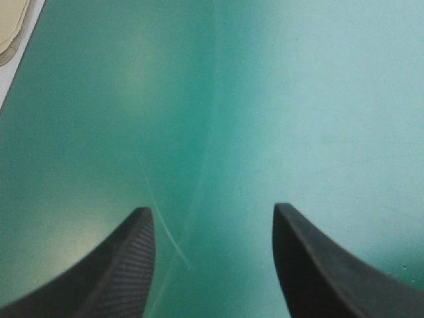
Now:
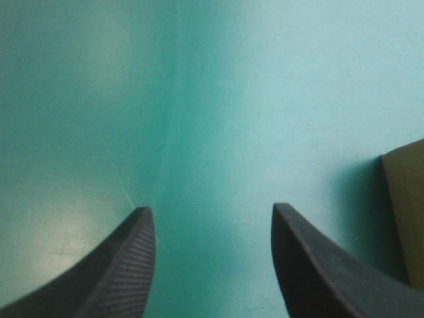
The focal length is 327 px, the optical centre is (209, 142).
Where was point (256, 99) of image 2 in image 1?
[291, 129]
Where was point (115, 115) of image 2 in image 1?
[154, 140]
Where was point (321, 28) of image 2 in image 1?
[358, 63]
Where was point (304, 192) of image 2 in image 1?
[339, 226]
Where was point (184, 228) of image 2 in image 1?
[215, 254]
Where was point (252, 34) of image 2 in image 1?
[289, 66]
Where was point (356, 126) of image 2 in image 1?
[394, 161]
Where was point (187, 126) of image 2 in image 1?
[222, 153]
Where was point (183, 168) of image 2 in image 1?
[216, 194]
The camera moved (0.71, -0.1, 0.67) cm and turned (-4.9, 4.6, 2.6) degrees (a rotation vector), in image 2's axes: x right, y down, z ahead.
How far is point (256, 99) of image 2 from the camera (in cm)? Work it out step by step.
Same point in image 1: (291, 129)
Lens distortion: small
With the camera's turn undone = (291, 129) rotated by (4.9, -4.6, -2.6) degrees = (263, 98)
Parallax in x = 263 − 256 = 7 px, too small to triangulate
Depth by eye ≈ 28.8 cm
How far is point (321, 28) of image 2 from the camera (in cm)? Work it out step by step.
Same point in image 1: (358, 63)
Lens distortion: small
With the camera's turn undone = (358, 63) rotated by (4.9, -4.6, -2.6) degrees = (326, 30)
Parallax in x = 326 − 321 = 5 px, too small to triangulate
Depth by eye ≈ 30.3 cm
